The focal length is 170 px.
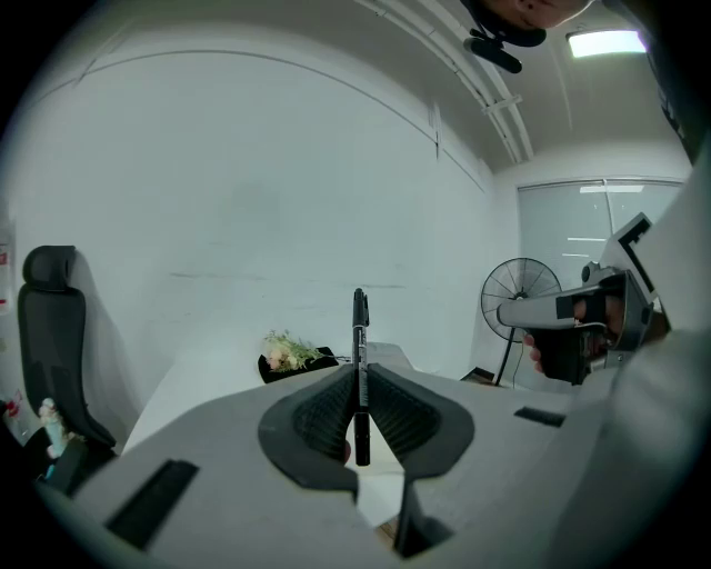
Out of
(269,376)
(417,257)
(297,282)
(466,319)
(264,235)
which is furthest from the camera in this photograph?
(466,319)

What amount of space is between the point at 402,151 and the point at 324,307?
958 mm

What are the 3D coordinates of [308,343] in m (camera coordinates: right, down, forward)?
(-0.196, 0.247, 0.650)

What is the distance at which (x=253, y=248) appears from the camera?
520 mm

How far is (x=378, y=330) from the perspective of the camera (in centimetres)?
83.8

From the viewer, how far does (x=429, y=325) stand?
1070mm

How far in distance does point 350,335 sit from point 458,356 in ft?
4.238

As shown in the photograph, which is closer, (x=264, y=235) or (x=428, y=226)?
(x=264, y=235)

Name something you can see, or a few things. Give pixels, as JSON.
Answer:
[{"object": "pen", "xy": [360, 358]}]

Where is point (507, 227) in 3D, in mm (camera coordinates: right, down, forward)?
(1782, -667, 1545)

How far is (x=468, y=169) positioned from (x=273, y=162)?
1.665 m

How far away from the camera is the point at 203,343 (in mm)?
449

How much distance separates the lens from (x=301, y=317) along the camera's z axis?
0.631m

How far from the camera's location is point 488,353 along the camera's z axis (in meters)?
1.685

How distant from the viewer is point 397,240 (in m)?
0.842

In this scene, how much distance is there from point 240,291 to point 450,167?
5.193 ft

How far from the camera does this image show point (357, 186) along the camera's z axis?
2.273ft

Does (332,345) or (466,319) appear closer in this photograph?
(332,345)
